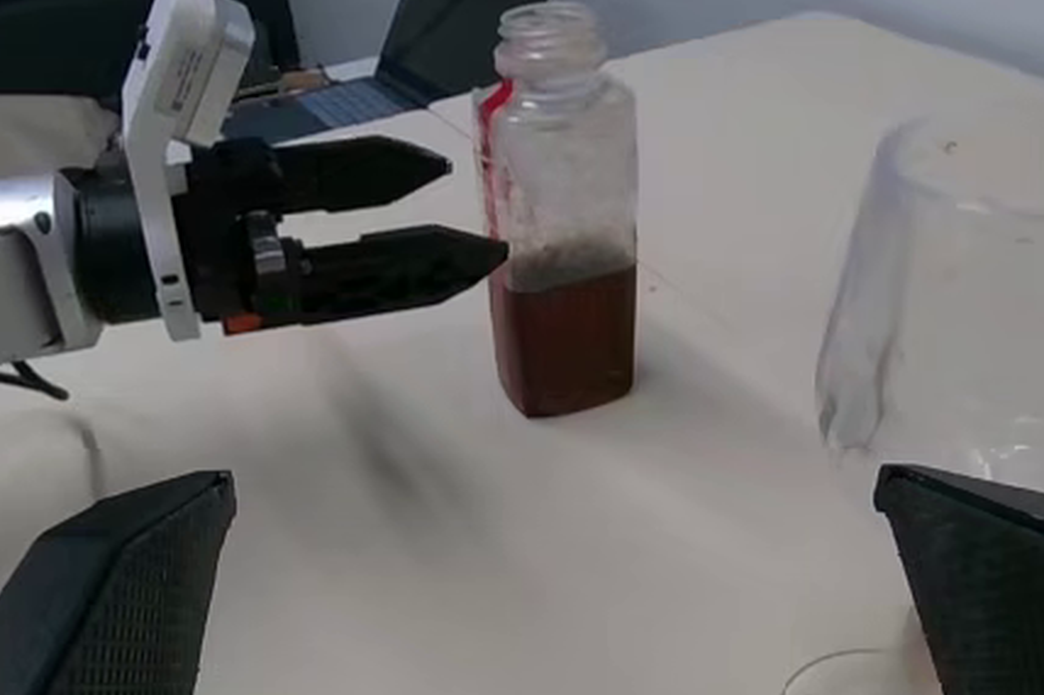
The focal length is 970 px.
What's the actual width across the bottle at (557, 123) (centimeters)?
Side to side, the width of the bottle at (557, 123) is about 5.6 centimeters.
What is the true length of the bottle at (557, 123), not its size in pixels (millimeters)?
Measured along its longest side, the bottle at (557, 123) is about 157 millimeters.
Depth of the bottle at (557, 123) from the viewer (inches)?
The bottle at (557, 123) lies at roughly 13.2 inches from the camera.
